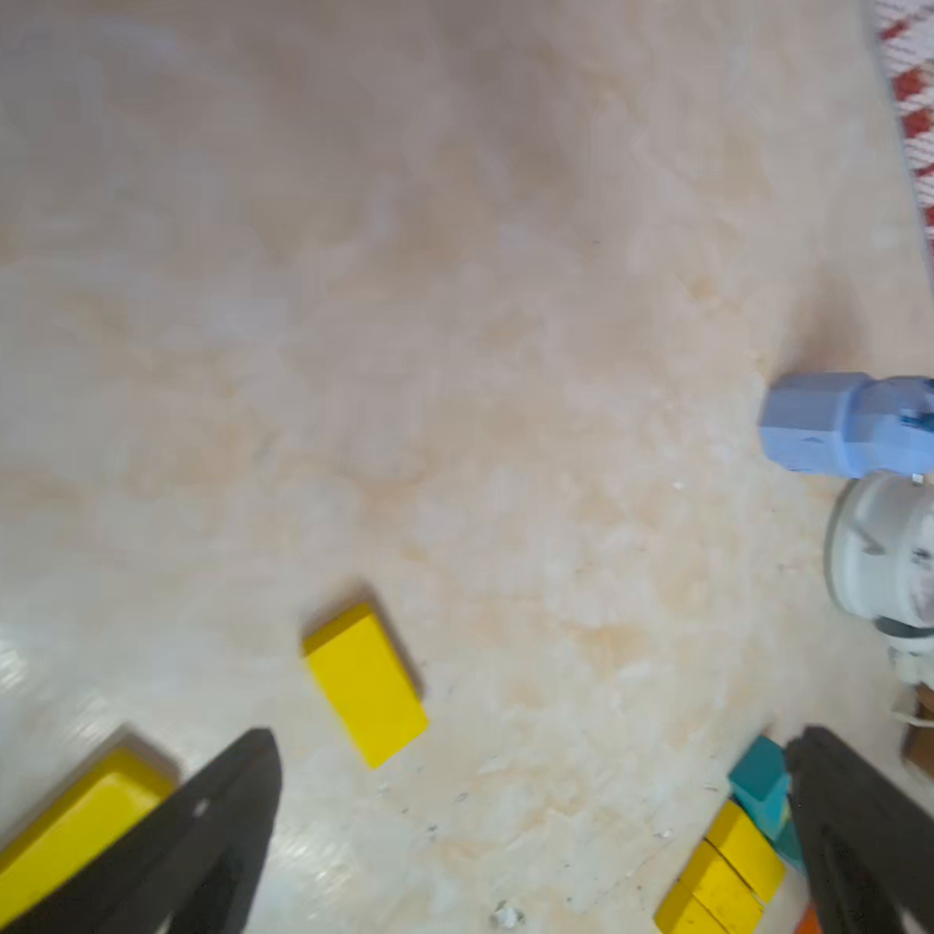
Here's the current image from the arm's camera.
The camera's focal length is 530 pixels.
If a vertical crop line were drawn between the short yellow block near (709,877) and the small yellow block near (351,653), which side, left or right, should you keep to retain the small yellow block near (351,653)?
Left

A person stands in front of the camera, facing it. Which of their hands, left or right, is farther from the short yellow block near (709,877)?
Right

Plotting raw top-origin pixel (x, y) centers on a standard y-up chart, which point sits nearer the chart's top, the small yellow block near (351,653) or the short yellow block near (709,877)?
The short yellow block

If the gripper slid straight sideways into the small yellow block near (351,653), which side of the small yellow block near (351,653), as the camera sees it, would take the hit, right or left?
Right

